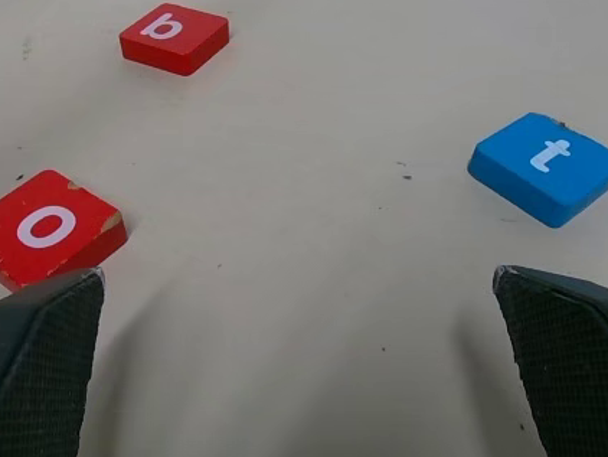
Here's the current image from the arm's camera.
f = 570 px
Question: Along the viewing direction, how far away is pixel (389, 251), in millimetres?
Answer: Estimated at 147 millimetres.

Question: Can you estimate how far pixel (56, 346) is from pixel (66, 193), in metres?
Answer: I get 0.073 metres.

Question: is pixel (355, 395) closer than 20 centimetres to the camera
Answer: Yes.

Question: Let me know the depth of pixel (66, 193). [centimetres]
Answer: Maybe 13.8 centimetres.

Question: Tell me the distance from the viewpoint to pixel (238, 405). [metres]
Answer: It's roughly 0.116 metres from the lens.

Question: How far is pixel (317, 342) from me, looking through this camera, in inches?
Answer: Roughly 5.0 inches.

